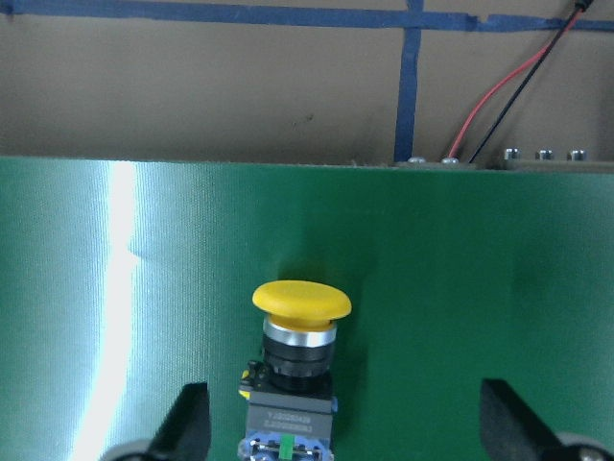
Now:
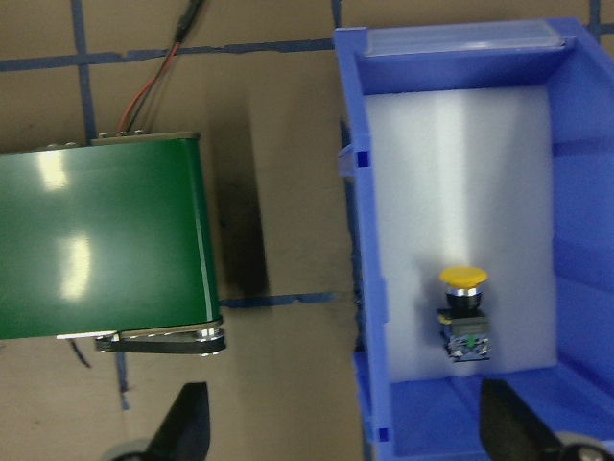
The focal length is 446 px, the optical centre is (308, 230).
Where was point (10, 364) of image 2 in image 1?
out of view
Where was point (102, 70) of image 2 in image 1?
[441, 41]
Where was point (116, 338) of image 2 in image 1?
out of view
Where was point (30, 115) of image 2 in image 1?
[312, 99]
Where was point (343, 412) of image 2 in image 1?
out of view
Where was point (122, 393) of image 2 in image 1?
out of view
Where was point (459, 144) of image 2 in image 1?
out of view
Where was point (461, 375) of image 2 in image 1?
out of view
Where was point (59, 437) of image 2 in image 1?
out of view
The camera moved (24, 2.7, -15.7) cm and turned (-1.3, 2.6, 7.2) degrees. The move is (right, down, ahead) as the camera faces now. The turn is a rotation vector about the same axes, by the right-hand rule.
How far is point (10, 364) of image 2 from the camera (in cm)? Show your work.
In image 1: out of view, so can't triangulate
Depth: about 44.2 cm
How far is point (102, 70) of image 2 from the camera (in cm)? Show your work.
In image 1: (441, 41)
Lens distortion: small
With the camera's turn undone = (441, 41) rotated by (1.3, -2.6, -7.2) degrees = (395, 17)
Shift in x = 395 - 102 = 293 px
Pixels from centre = 395 - 308 = 87 px
Depth = (focal length * move right - pixels from centre * move ahead) / shift = (446 * 24 - 87 * (-15.7)) / 293 = (10704 - (-1365.9)) / 293 = 12069.9 / 293 = 41.2 cm
